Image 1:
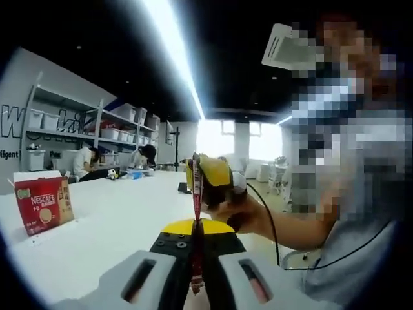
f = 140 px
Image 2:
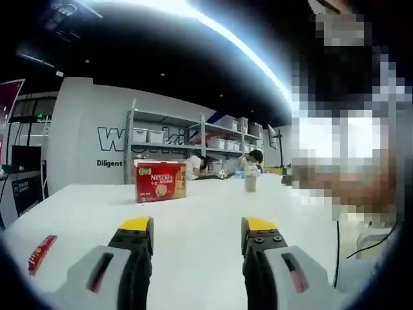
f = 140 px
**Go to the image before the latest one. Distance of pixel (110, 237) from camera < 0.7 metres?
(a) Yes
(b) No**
(a) Yes

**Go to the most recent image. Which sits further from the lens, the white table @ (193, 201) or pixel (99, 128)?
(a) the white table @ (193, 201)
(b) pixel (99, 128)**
(b) pixel (99, 128)

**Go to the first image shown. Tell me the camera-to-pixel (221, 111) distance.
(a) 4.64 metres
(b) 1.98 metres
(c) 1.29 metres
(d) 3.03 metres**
(a) 4.64 metres

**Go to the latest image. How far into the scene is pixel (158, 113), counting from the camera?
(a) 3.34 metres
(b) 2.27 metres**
(b) 2.27 metres

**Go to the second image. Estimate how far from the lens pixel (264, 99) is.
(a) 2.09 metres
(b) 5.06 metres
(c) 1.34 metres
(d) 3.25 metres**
(d) 3.25 metres

